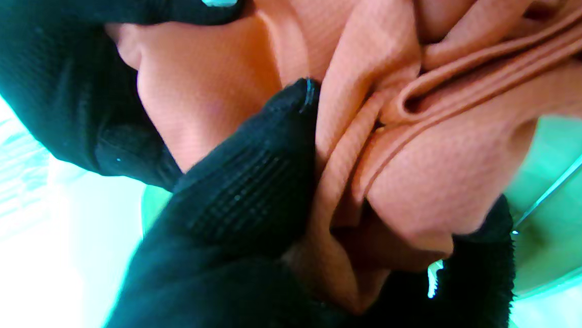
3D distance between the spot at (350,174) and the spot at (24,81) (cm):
12.1
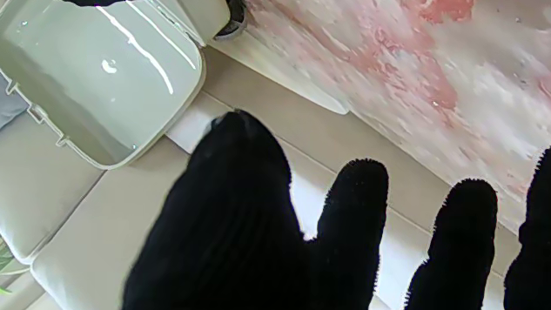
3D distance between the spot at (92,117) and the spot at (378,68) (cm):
45.3
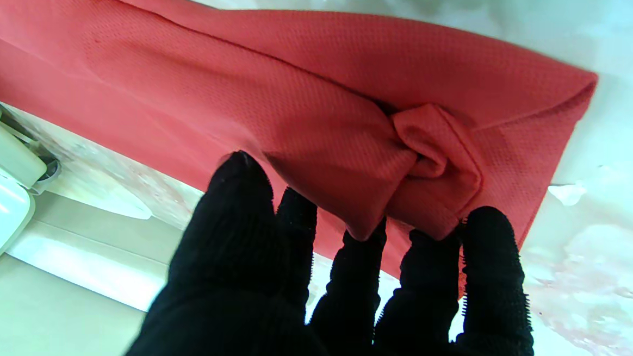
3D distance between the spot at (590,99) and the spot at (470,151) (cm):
3.7
